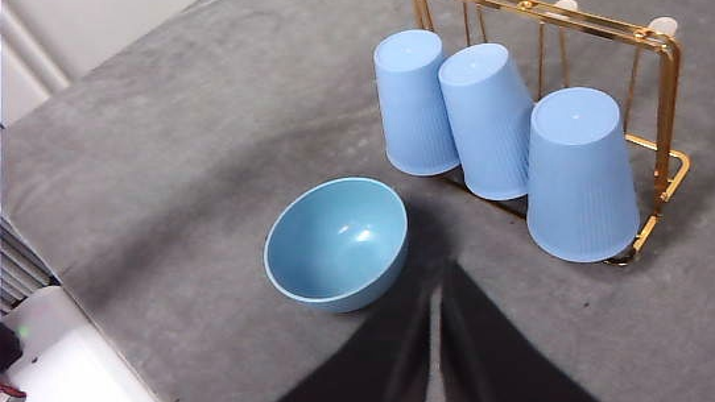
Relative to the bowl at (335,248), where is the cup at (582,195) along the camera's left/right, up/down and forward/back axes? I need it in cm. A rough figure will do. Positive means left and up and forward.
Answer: -19, 6, -14
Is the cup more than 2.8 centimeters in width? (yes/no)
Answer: yes
